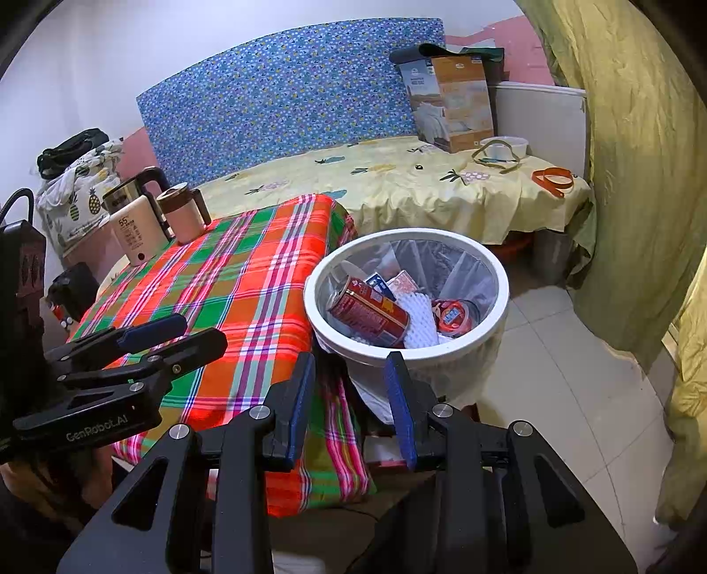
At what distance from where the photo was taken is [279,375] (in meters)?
0.240

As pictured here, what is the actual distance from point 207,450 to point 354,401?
316mm

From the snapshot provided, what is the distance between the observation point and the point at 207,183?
1.428 meters

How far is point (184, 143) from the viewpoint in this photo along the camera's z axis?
50.79 inches

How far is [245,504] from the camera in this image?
4.4 cm

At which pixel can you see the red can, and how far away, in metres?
(369, 311), 0.285 metres

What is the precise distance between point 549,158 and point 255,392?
1.277 m

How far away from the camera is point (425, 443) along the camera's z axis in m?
0.067

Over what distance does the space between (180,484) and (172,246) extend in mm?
691

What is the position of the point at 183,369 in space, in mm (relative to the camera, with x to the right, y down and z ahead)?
(-83, 39, 119)

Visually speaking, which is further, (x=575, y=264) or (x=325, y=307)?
(x=575, y=264)

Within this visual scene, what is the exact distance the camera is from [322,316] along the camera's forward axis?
12.29 inches

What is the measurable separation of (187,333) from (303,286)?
6.65 inches

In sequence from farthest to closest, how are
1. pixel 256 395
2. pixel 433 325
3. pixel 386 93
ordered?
pixel 386 93
pixel 433 325
pixel 256 395

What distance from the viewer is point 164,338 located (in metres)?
0.170

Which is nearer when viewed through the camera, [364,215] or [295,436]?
[295,436]

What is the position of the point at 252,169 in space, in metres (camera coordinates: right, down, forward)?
(-0.534, -0.720, 1.400)

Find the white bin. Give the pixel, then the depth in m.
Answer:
[496, 318], 0.230 m

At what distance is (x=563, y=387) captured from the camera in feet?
1.924
